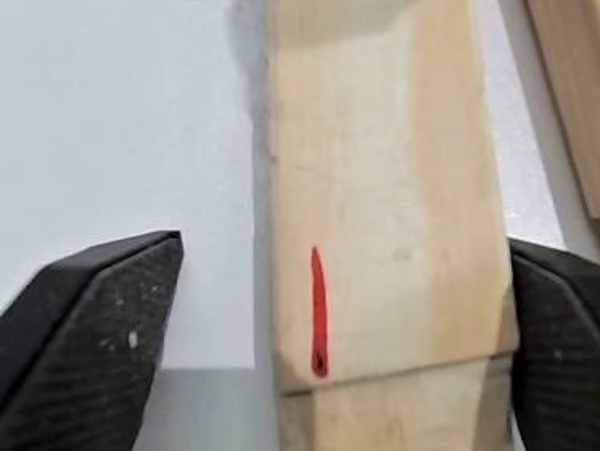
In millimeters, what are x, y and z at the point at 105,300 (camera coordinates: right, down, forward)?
(-28, 11, 72)

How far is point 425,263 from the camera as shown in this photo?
0.264ft

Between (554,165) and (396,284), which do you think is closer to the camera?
(396,284)

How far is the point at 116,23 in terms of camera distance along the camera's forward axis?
4.61 inches

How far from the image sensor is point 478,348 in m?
0.076

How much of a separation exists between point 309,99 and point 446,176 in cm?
2.9

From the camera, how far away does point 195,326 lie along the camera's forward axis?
0.323 feet

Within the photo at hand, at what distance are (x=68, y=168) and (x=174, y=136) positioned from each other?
2.3cm

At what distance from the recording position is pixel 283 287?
8.1cm

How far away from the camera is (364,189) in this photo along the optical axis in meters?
0.085

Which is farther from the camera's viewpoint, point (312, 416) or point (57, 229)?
point (57, 229)

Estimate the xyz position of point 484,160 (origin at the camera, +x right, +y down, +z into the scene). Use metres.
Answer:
(0.033, -0.012, 0.085)

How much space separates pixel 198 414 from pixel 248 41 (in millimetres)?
82

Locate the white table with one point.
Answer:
(13, 28)

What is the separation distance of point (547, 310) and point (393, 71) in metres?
0.050

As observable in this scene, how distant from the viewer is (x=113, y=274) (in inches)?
2.93

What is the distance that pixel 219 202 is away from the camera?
4.13 inches
